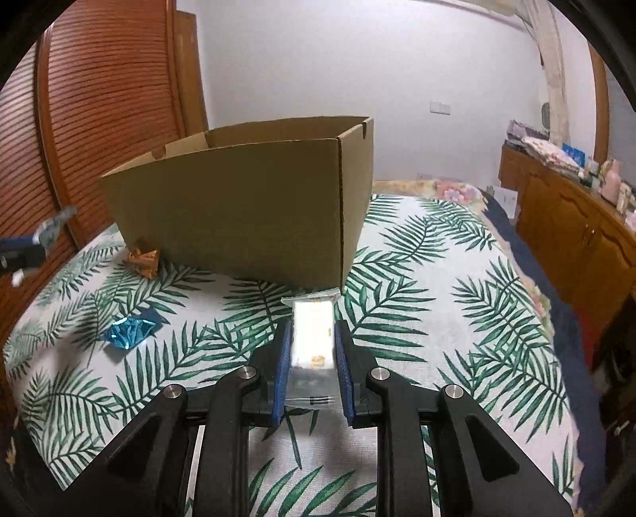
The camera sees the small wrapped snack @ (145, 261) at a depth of 235 millimetres.
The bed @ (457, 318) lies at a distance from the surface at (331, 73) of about 1947 millimetres.
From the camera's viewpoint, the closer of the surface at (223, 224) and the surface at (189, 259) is the surface at (223, 224).
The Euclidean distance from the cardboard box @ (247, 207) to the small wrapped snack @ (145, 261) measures 161 millimetres.
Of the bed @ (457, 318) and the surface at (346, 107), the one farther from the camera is the surface at (346, 107).
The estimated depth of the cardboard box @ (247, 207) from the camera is 172 millimetres.
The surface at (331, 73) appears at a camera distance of 1431 millimetres.
